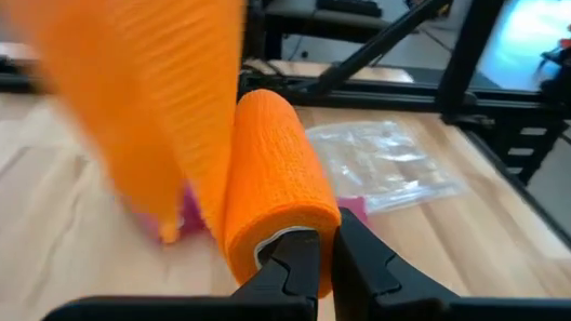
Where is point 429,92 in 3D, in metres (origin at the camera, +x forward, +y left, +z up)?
(0.606, -0.251, 0.118)

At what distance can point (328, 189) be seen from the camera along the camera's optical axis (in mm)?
104

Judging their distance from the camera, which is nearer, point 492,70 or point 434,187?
point 434,187

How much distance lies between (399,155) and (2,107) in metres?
0.52

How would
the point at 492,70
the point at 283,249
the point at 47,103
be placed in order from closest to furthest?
the point at 283,249 < the point at 47,103 < the point at 492,70

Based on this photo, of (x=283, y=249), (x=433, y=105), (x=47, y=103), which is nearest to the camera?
(x=283, y=249)

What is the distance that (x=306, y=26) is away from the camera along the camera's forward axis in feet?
2.74

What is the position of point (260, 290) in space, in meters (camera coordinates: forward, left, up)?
(0.060, 0.004, -0.022)

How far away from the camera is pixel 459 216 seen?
0.38 meters

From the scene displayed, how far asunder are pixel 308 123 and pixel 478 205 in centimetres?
24.2

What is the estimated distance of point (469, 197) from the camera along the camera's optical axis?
408mm

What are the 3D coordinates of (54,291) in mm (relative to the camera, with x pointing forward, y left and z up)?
(264, 175, -99)

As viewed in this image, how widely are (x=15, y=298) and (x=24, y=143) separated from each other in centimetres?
21.6

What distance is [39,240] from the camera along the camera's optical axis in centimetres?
29.9

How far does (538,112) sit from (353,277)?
0.68m

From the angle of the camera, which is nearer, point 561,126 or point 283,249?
point 283,249

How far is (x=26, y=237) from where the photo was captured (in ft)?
0.98

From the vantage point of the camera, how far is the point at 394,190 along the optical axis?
403 mm

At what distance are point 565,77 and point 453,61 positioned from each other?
230 millimetres

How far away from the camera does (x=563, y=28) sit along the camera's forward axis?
14.763 ft

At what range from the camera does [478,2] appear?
48.1 cm

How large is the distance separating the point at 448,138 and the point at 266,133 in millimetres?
459
